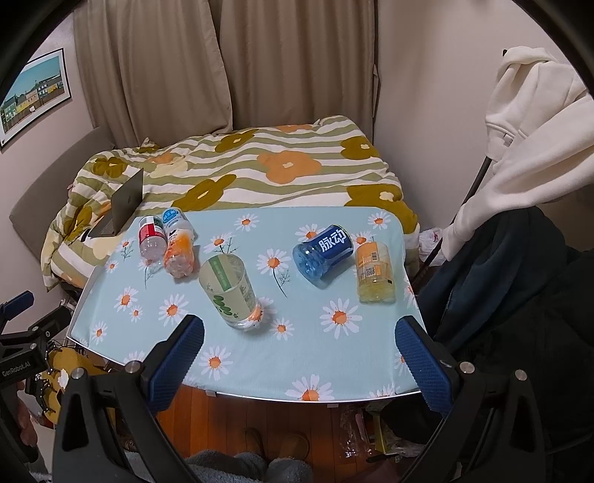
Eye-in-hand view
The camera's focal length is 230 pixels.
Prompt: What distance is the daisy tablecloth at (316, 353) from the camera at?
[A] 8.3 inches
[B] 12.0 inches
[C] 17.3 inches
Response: [B] 12.0 inches

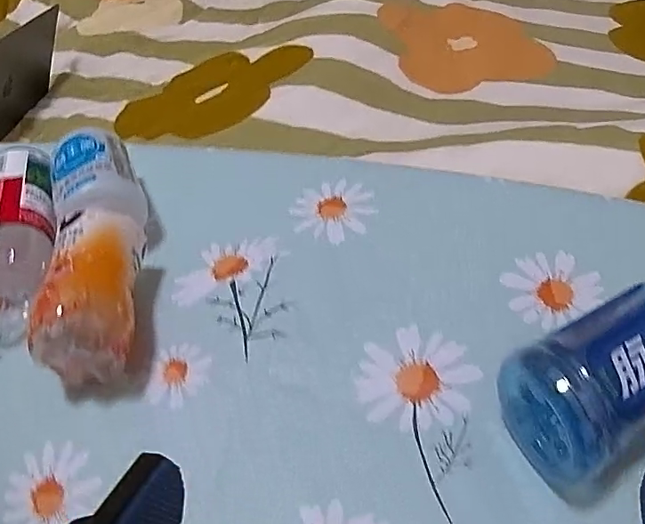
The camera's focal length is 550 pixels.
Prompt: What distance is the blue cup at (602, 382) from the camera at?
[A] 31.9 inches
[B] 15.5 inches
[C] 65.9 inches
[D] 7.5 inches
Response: [D] 7.5 inches

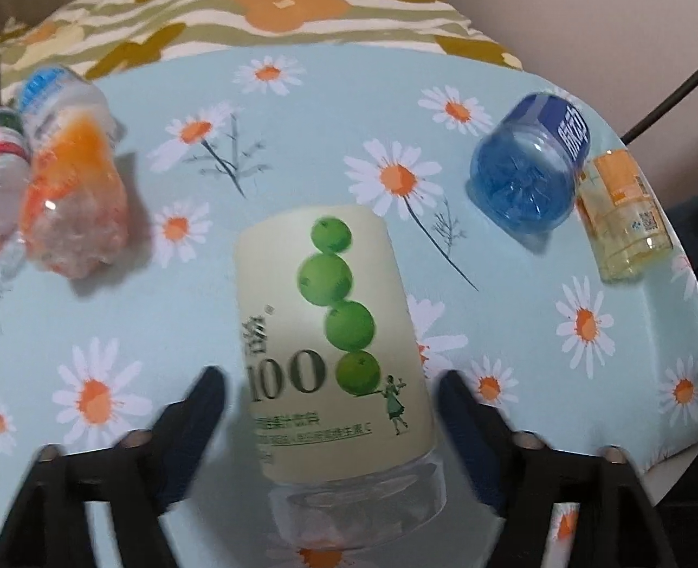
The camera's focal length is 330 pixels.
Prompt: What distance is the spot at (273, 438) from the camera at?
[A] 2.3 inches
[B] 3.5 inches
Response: [B] 3.5 inches

